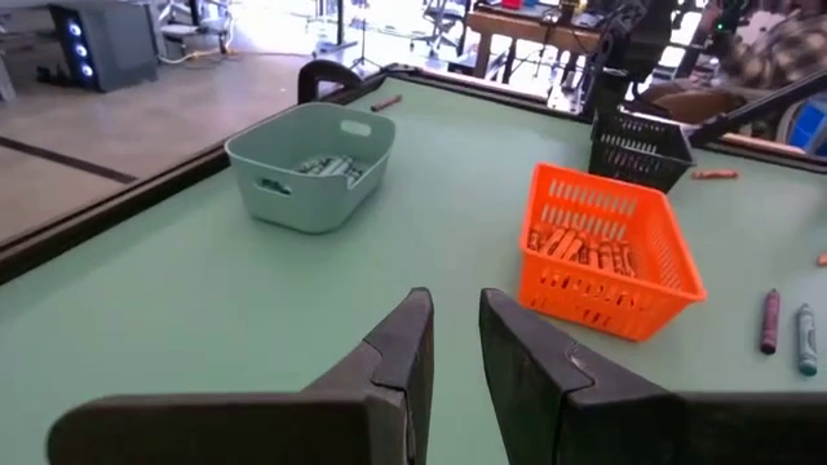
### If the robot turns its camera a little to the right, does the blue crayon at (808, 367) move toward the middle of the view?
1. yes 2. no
1.

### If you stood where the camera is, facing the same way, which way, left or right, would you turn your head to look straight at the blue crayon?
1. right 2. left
1.

